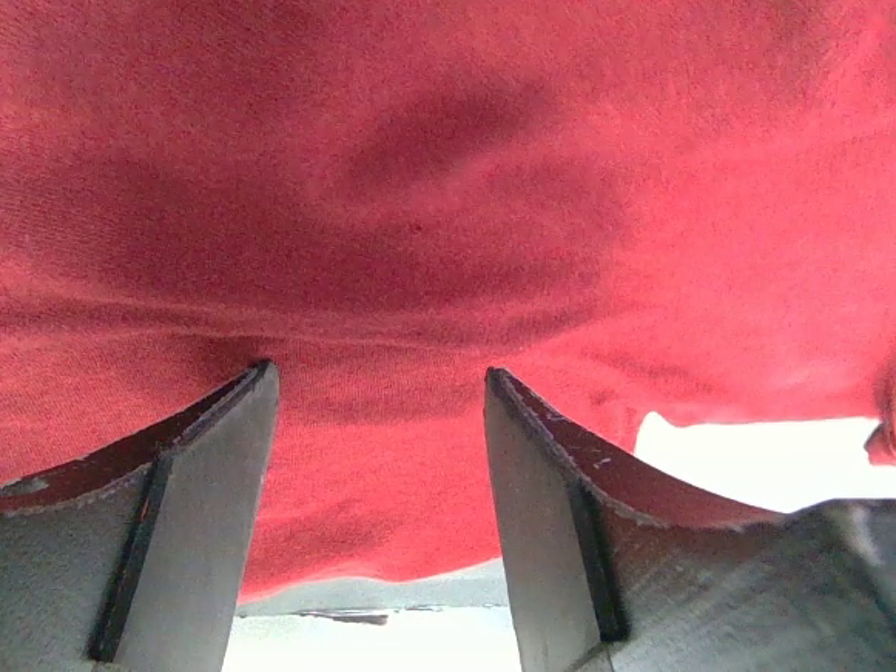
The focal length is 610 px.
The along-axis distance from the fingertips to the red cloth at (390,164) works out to 15 mm.
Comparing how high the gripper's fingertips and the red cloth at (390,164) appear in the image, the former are lower.
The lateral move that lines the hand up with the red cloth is 4 mm right.
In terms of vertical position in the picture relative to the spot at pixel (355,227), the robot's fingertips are further down.
